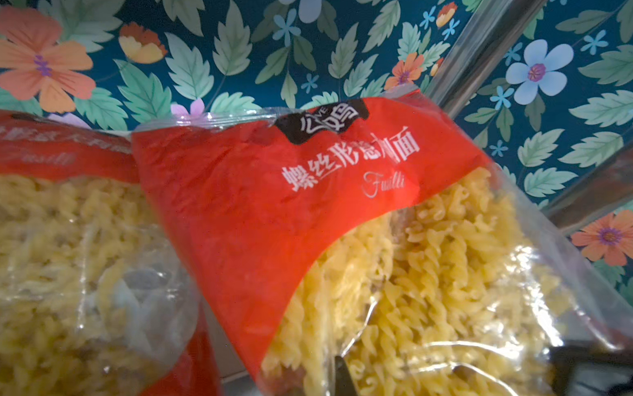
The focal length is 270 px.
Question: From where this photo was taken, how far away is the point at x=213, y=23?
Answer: ~29.9 cm

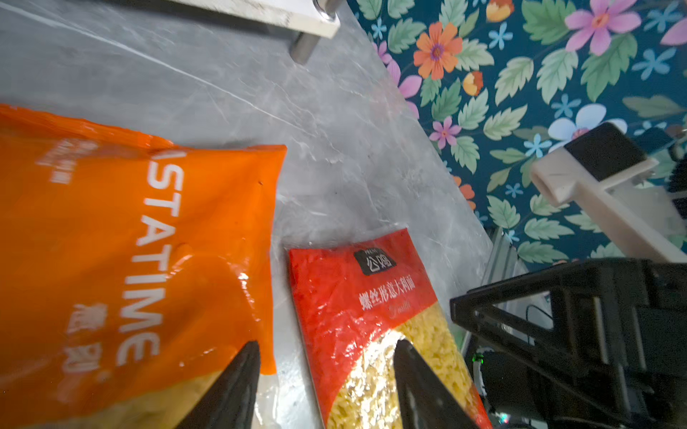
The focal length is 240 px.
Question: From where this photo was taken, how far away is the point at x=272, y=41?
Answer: ~31.4 cm

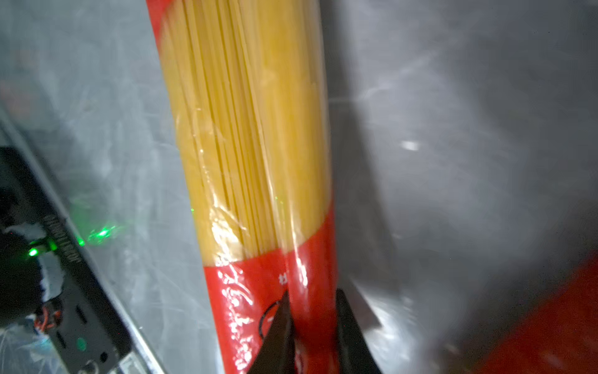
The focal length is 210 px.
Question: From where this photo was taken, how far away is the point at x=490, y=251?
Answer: ~8.8 cm

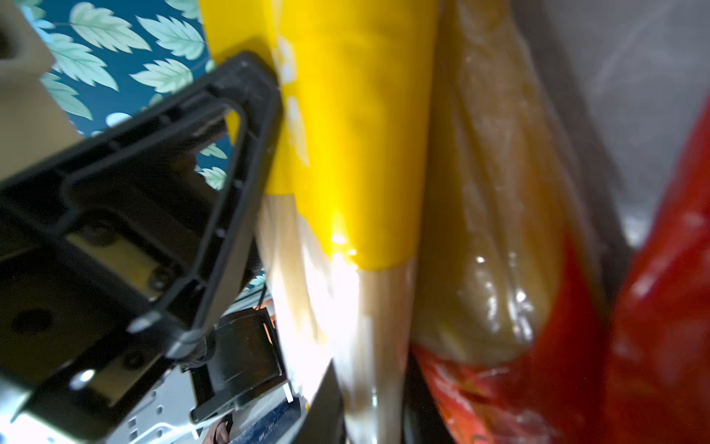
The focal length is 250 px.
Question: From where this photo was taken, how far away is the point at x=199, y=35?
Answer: ~38.1 cm

